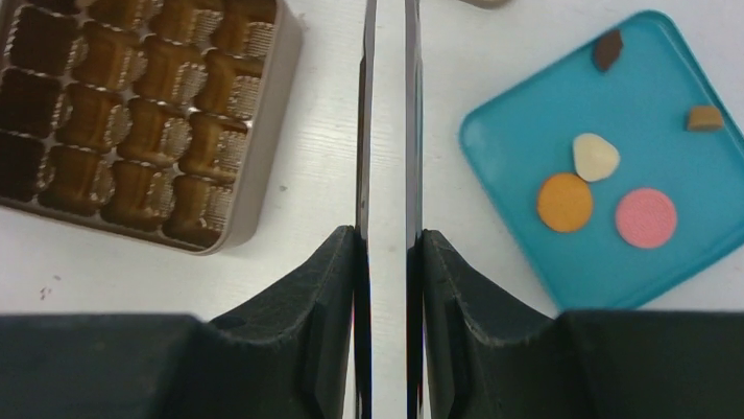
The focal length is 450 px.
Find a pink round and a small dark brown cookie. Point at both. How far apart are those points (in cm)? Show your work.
Pink round: pixel (646, 217), depth ≈ 33.2 cm
Small dark brown cookie: pixel (608, 45), depth ≈ 33.3 cm
Offset across the image ≈ 13.0 cm
Depth offset = 33.3 − 33.2 = 0.1 cm
Distance = √(offset across the image² + depth offset²) = √(13.0² + 0.1²) = 13.0 cm
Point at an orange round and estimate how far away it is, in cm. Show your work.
Location: (566, 195)
Opposite edges: (565, 172), (565, 232)
Apparent size = 232 − 172 = 60 px
Actual size ≈ 4.4 cm
Distance from the camera = focal length × actual size / apparent size = 450 × 4.4 / 60 = 33.0 cm
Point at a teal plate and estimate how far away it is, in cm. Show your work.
Location: (627, 102)
Opposite edges: (553, 64), (686, 278)
Apparent size = √((686 − 553)² + (278 − 64)²) = 252 px
Actual size ≈ 18.9 cm
Distance from the camera = focal length × actual size / apparent size = 450 × 18.9 / 252 = 33.8 cm
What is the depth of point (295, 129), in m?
0.345
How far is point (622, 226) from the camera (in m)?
0.332
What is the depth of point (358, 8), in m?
0.348
